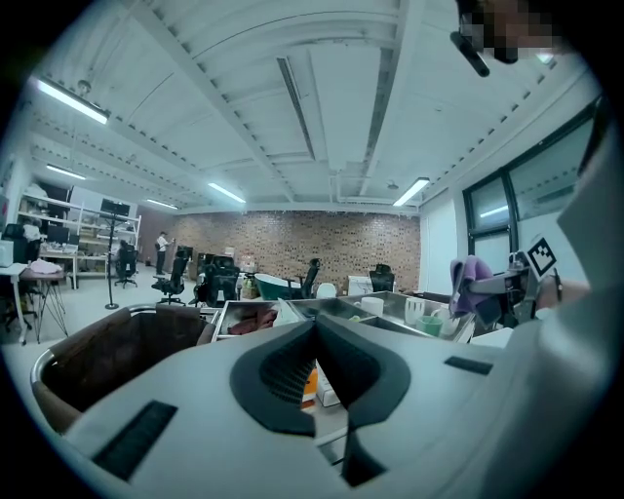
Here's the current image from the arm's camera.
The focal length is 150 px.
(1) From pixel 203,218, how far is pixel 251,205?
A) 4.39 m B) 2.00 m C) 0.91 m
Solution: B
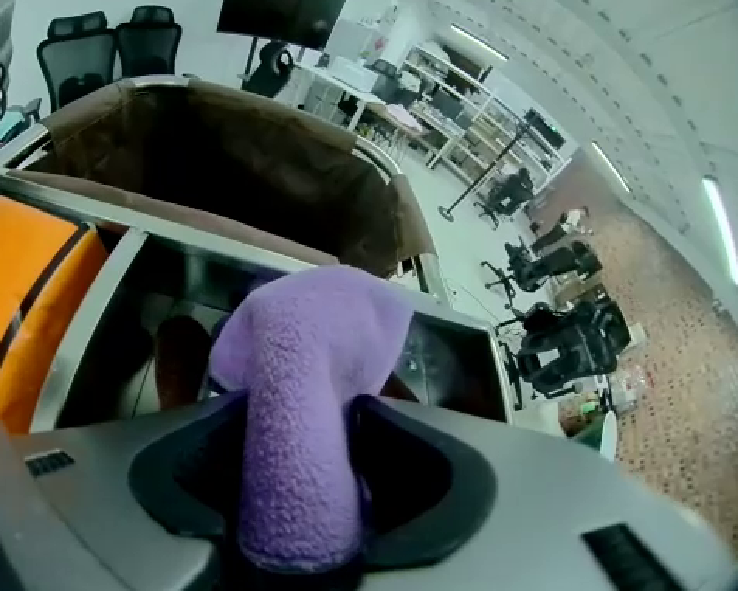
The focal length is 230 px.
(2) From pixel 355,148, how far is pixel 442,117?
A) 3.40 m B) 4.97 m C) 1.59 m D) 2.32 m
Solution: B
